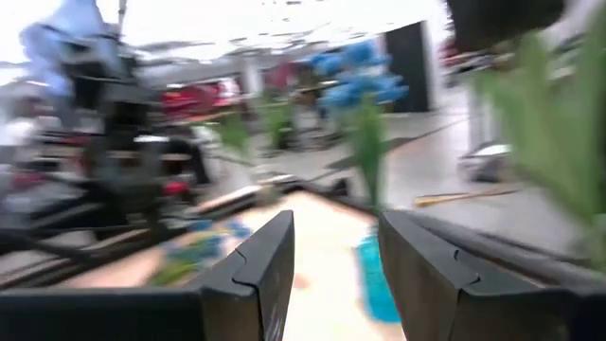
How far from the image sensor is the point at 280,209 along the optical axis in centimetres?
76.3

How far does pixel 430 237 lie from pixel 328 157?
15.550 ft

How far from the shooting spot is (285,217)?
3.78 inches

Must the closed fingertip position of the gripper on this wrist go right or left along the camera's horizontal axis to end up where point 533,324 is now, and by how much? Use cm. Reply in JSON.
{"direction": "right", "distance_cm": 2.0}

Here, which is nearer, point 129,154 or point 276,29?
point 129,154

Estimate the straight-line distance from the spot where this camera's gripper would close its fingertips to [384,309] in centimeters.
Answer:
29.6

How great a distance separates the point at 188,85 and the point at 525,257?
218.86 inches

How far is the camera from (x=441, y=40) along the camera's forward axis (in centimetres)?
566.2

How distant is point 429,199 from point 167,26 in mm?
4805

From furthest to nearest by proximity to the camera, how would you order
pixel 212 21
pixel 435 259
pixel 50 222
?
1. pixel 212 21
2. pixel 50 222
3. pixel 435 259

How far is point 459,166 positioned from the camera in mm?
3341

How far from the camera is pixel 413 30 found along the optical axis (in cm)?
564.3

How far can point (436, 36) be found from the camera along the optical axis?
5.64 meters

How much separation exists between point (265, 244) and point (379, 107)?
313mm

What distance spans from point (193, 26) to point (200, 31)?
0.13m

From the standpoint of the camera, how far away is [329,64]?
1.174ft

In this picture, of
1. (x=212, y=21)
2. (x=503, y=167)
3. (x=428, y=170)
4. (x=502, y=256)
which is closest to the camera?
(x=502, y=256)

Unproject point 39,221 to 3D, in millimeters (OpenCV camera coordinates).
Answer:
(-737, 139, 834)

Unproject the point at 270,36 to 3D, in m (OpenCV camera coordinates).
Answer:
(-0.639, -2.308, 5.254)

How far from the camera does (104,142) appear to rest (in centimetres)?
38.8

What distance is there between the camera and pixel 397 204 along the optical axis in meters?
2.74

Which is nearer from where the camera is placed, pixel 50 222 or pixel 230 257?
pixel 230 257

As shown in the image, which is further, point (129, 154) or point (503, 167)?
point (503, 167)

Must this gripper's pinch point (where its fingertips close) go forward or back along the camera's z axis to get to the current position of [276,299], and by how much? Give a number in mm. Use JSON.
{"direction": "back", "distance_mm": 36}

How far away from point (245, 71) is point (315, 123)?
5.094 feet

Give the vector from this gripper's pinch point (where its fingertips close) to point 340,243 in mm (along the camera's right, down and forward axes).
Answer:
(49, 113, 443)

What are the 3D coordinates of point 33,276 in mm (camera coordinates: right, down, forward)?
(-561, 216, 621)
